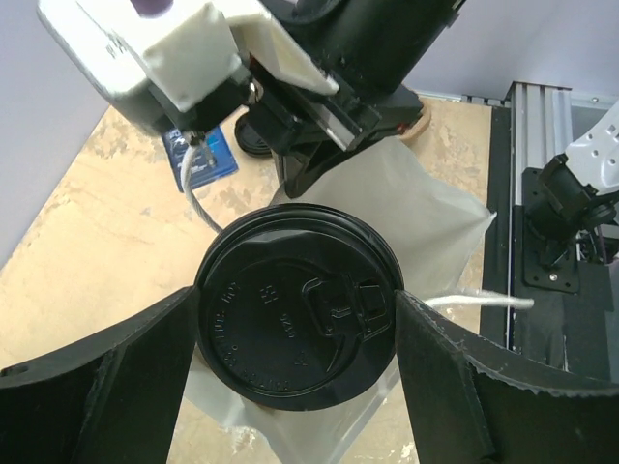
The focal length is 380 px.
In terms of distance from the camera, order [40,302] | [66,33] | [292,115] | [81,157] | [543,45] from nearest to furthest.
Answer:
1. [66,33]
2. [292,115]
3. [40,302]
4. [543,45]
5. [81,157]

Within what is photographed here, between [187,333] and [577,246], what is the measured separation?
0.575m

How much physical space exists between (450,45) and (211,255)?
666 millimetres

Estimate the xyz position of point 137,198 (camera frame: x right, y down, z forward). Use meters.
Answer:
(-0.293, -0.060, 0.619)

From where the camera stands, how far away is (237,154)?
648 mm

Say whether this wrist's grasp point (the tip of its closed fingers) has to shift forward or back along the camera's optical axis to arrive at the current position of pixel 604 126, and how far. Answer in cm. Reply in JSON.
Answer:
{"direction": "forward", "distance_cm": 22.6}

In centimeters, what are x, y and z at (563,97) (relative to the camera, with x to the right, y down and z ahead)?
(43.9, -24.4, 66.0)

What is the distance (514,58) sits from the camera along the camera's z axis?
0.644 meters

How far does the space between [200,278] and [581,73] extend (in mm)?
757

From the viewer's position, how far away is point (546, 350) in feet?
1.550

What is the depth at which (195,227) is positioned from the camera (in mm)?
587

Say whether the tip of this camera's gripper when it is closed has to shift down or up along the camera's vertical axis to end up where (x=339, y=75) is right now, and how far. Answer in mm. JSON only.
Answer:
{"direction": "up", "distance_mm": 84}

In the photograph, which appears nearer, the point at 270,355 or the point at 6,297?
the point at 270,355

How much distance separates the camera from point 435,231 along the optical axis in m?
0.264

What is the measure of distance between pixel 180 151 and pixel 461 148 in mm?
481

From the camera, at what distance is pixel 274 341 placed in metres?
0.151

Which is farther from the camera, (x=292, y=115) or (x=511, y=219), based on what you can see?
(x=511, y=219)

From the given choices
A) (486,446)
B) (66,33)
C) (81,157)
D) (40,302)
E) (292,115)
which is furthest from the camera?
(81,157)

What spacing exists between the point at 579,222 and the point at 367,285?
1.429 feet

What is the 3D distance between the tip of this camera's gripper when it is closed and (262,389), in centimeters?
4.3

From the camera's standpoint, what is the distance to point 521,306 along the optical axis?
49.3cm

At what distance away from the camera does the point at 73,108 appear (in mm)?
647

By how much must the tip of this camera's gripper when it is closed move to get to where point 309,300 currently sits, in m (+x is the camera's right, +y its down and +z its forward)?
(0.006, 0.001, -0.002)

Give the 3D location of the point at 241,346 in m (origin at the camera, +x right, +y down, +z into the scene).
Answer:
(-0.030, 0.045, 0.152)

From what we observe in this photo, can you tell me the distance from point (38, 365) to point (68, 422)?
0.60 inches

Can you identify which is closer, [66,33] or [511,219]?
[66,33]

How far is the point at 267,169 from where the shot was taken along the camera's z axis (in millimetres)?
631
